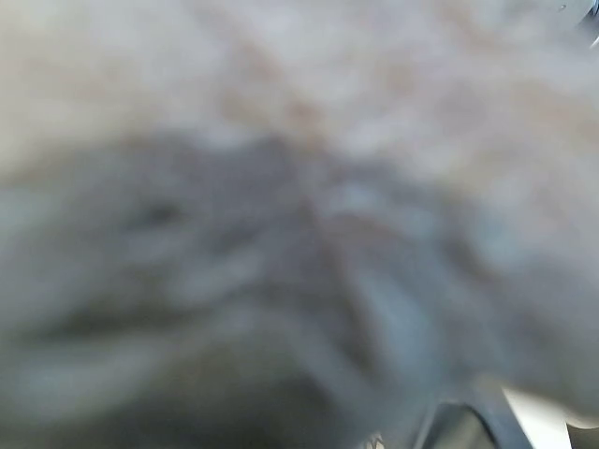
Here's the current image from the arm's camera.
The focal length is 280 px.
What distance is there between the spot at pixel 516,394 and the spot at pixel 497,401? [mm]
About 24 millimeters
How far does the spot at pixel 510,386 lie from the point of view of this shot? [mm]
About 145 millimeters
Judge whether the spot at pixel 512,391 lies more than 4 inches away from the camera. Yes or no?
Yes
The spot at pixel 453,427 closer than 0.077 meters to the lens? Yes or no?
No
